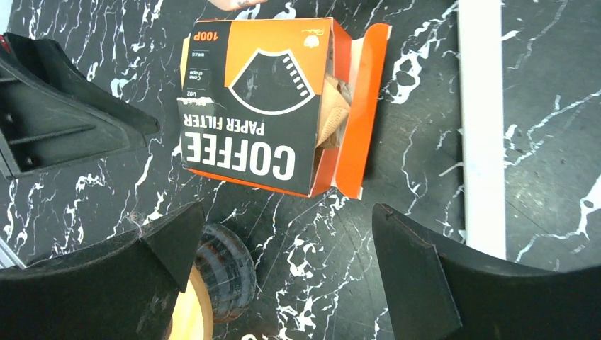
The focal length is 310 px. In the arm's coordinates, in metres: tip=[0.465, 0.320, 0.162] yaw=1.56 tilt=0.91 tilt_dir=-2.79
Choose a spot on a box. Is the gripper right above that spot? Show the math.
Box: at (257, 63)
Where the gripper would land: (341, 190)
Gap right in the image ~ -0.064 m
Gap up in the image ~ 0.100 m
Image right, in the arm's axes = (cos(yaw), sin(yaw)) = (cos(1.56), sin(1.56)) = (0.011, 1.000)
Image up, in the arm's axes = (-sin(yaw), cos(yaw)) = (-1.000, 0.011)
Move = gap right * image right + gap up * image up = -0.064 * (0.011, 1.000) + 0.100 * (-1.000, 0.011) = (-0.101, -0.063) m
Target = tip + move = (0.465, 0.320) + (-0.101, -0.063) = (0.364, 0.257) m
Length of the move = sqrt((-0.101)**2 + (-0.063)**2) = 0.119 m
Lined up (within 0.02 m)? 0.119 >= 0.02, so no
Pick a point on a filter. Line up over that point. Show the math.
Filter: at (270, 86)
Where the gripper would land: (341, 190)
Gap right in the image ~ -0.053 m
Gap up in the image ~ 0.081 m
Image right, in the arm's axes = (cos(yaw), sin(yaw)) = (cos(1.56), sin(1.56)) = (0.011, 1.000)
Image up, in the arm's axes = (-sin(yaw), cos(yaw)) = (-1.000, 0.011)
Move = gap right * image right + gap up * image up = -0.053 * (0.011, 1.000) + 0.081 * (-1.000, 0.011) = (-0.082, -0.052) m
Target = tip + move = (0.465, 0.320) + (-0.082, -0.052) = (0.383, 0.268) m
Length of the move = sqrt((-0.082)**2 + (-0.052)**2) = 0.097 m
Lined up to begin with (within 0.02 m)? 0.097 >= 0.02, so no
